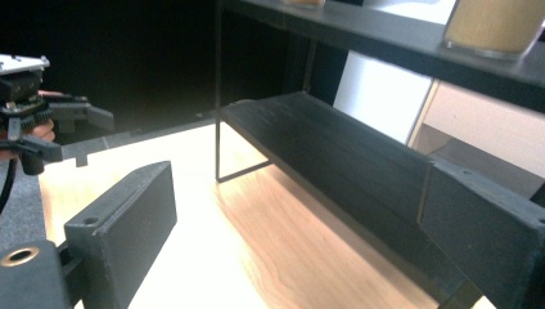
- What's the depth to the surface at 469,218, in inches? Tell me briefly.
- Roughly 2.9 inches.
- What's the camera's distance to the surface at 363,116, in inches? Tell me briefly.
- Depth: 77.3 inches.
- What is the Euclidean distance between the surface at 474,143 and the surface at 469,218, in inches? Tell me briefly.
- Best guess: 68.0 inches.
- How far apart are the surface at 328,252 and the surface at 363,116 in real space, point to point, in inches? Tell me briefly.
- Around 64.5 inches.
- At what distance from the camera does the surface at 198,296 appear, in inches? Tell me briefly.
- 15.6 inches.
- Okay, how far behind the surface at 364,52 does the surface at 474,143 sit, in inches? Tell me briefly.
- 48.7 inches, approximately.
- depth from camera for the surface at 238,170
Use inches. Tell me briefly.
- 25.7 inches.
